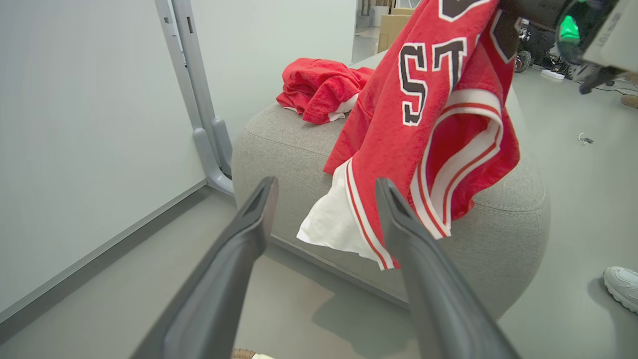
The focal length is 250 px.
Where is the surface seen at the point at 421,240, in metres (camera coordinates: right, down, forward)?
(0.032, 0.021, 0.075)

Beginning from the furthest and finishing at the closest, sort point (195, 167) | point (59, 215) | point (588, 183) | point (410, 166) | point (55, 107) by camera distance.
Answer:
point (588, 183)
point (195, 167)
point (59, 215)
point (55, 107)
point (410, 166)

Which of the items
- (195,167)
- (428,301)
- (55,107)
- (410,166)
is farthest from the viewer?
(195,167)

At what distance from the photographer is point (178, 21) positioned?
1.772 ft

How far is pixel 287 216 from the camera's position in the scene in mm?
450

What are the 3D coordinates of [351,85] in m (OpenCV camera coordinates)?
(0.050, -0.135, 0.380)

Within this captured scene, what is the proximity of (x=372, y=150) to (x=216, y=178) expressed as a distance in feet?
2.03

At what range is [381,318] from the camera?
1.603 feet

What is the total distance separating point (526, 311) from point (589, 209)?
1.814ft

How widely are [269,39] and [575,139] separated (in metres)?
1.55

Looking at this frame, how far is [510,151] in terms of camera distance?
0.20 m

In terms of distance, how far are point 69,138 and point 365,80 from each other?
54.5 cm

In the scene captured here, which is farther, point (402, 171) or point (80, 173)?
point (80, 173)

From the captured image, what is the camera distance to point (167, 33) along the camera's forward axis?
52.1cm

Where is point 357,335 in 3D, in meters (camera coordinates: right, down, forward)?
(0.073, 0.320, 0.464)

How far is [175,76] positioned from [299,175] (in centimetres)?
42.0

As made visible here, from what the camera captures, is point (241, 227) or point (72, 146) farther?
point (72, 146)

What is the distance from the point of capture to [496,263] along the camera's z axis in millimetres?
309

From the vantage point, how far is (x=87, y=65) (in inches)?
16.39

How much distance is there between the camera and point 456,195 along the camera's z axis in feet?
0.78

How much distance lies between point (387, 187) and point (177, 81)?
64.3cm

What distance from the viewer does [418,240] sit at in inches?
2.94

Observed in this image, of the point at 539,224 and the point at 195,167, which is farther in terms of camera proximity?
the point at 195,167
